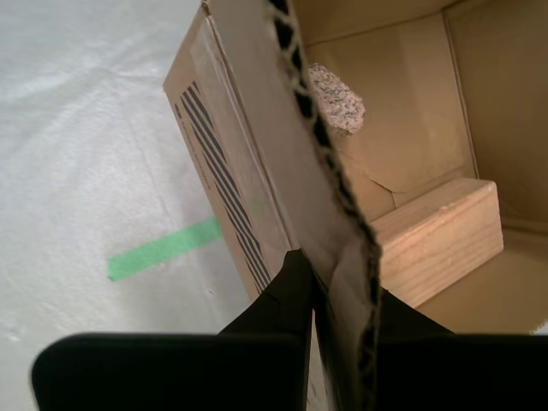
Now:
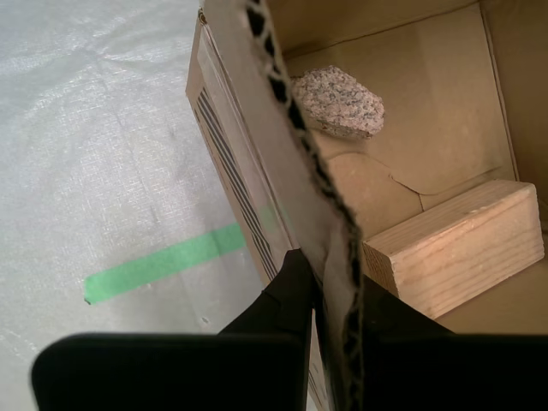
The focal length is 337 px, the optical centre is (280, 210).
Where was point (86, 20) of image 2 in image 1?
[101, 43]
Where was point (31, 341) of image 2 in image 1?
[66, 313]
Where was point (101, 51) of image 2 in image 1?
[114, 69]
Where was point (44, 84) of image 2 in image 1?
[68, 98]
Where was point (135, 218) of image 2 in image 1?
[148, 208]
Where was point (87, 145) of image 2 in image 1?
[106, 148]
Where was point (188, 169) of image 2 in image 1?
[191, 165]
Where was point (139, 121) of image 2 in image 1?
[148, 126]
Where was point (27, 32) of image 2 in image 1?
[53, 56]
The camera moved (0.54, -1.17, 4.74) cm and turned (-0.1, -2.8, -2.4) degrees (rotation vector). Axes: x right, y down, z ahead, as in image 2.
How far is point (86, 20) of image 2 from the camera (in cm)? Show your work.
In image 1: (101, 43)
Lens distortion: small
Without the rotation = (101, 43) rotated by (0.1, 2.8, 2.4) degrees = (128, 39)
Disparity in x = 128 − 86 = 42 px
Pixels from centre = 128 − 280 = -152 px
Depth = (focal length × move right − pixels from centre × move ahead) / disparity = (337 × 0.54 − (-152) × 4.74) / 42 = (181.98 − (-720.48)) / 42 = 902.46 / 42 = 21.5 cm
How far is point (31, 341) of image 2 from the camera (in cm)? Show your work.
In image 1: (66, 313)
Lens distortion: small
Without the rotation = (66, 313) rotated by (0.1, 2.8, 2.4) degrees = (85, 301)
Disparity in x = 85 − 31 = 54 px
Pixels from centre = 85 − 280 = -195 px
Depth = (focal length × move right − pixels from centre × move ahead) / disparity = (337 × 0.54 − (-195) × 4.74) / 54 = (181.98 − (-924.3)) / 54 = 1106.28 / 54 = 20.5 cm
